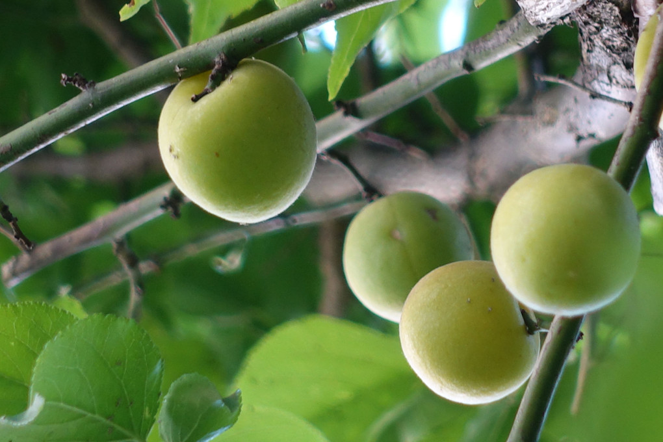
How wide does the green plum at <239, 142> measure? (in metres) Tell me briefly.
=> I'd say 0.04 m.
